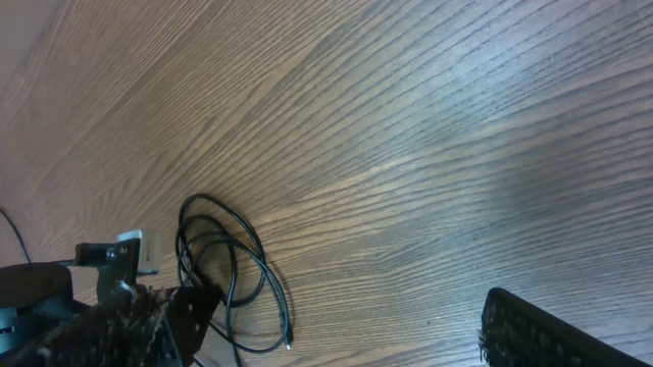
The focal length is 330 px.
Which is closer: the spot at pixel x=550, y=255, the spot at pixel x=540, y=318?
The spot at pixel x=540, y=318

Which is closer: the spot at pixel x=293, y=117, the spot at pixel x=465, y=97?
The spot at pixel x=465, y=97

Which is closer: the spot at pixel x=208, y=104, the spot at pixel x=128, y=278?
The spot at pixel x=128, y=278

